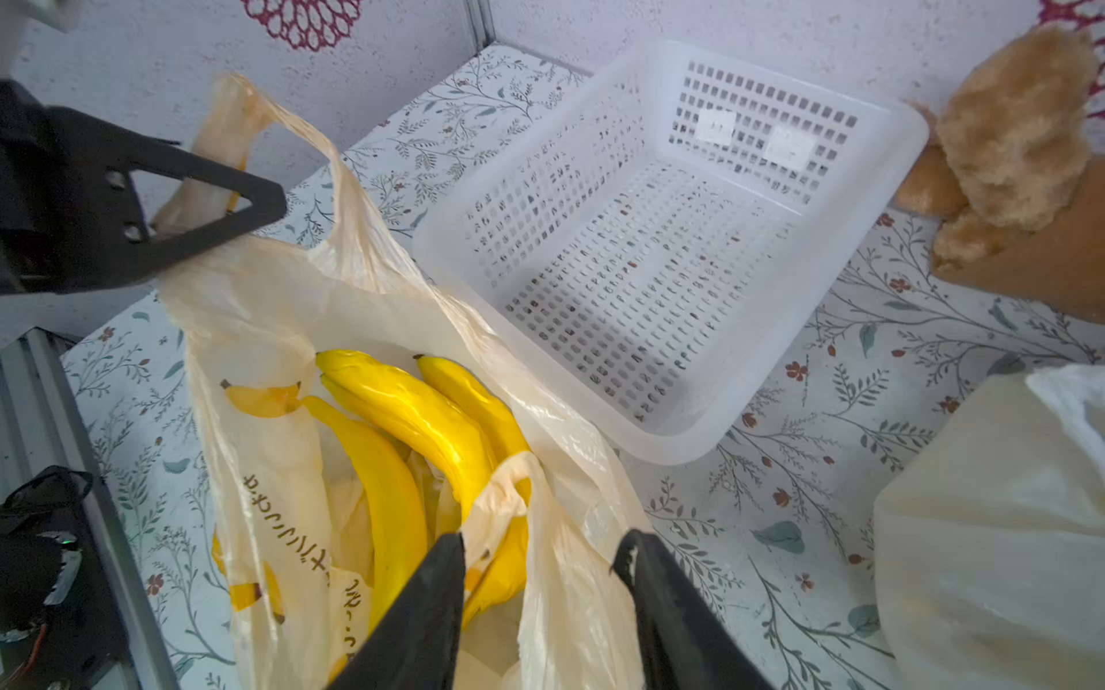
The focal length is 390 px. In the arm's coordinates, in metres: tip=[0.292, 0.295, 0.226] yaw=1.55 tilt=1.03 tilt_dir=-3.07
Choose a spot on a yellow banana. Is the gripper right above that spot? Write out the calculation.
Yellow banana: at (397, 516)
Where the gripper would land: (591, 583)
Gap right in the picture ≈ -0.128 m
Gap up in the picture ≈ 0.034 m
Picture right, in the arm's axes = (cos(yaw), sin(yaw)) = (cos(1.55), sin(1.55)) = (0.021, 1.000)
Picture up, in the arm's axes = (-sin(yaw), cos(yaw)) = (-1.000, 0.021)
Move = gap right × picture right + gap up × picture up = -0.128 × (0.021, 1.000) + 0.034 × (-1.000, 0.021) = (-0.037, -0.127) m
New position = tip + move = (0.292, 0.295) + (-0.037, -0.127) = (0.255, 0.168) m
Distance to move = √((-0.037)² + (-0.127)²) = 0.132 m
Lined up (within 0.02 m)? 0.132 ≥ 0.02, so no
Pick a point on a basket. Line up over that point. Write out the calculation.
Basket: at (654, 236)
Where the gripper would land: (591, 583)
Gap right in the picture ≈ 0.081 m
Gap up in the picture ≈ 0.296 m
Picture right, in the arm's axes = (cos(yaw), sin(yaw)) = (cos(1.55), sin(1.55)) = (0.021, 1.000)
Picture up, in the arm's axes = (-sin(yaw), cos(yaw)) = (-1.000, 0.021)
Move = gap right × picture right + gap up × picture up = 0.081 × (0.021, 1.000) + 0.296 × (-1.000, 0.021) = (-0.294, 0.087) m
New position = tip + move = (0.292, 0.295) + (-0.294, 0.087) = (-0.002, 0.382) m
Distance to move = √((-0.294)² + 0.087²) = 0.307 m
Lined up before the move (within 0.02 m)? 0.307 ≥ 0.02, so no
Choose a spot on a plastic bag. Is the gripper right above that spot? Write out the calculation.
Plastic bag: at (266, 303)
Where the gripper would land: (591, 583)
Gap right in the picture ≈ -0.168 m
Gap up in the picture ≈ 0.121 m
Picture right, in the arm's axes = (cos(yaw), sin(yaw)) = (cos(1.55), sin(1.55)) = (0.021, 1.000)
Picture up, in the arm's axes = (-sin(yaw), cos(yaw)) = (-1.000, 0.021)
Move = gap right × picture right + gap up × picture up = -0.168 × (0.021, 1.000) + 0.121 × (-1.000, 0.021) = (-0.125, -0.165) m
New position = tip + move = (0.292, 0.295) + (-0.125, -0.165) = (0.167, 0.130) m
Distance to move = √((-0.125)² + (-0.165)²) = 0.207 m
Lined up (within 0.02 m)? 0.207 ≥ 0.02, so no
